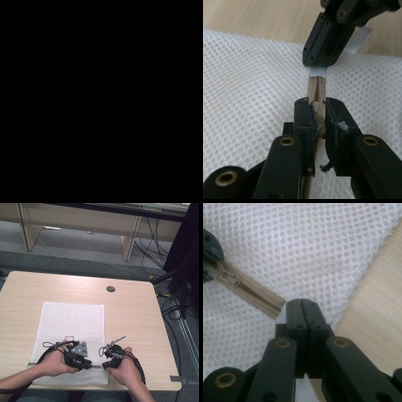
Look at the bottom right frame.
The depth of the tan zip at (249, 292) is 11 cm.
The depth of the spot at pixel (388, 321) is 11 cm.
The depth of the spot at pixel (321, 332) is 7 cm.
The depth of the spot at pixel (322, 266) is 11 cm.
The depth of the spot at pixel (397, 259) is 12 cm.
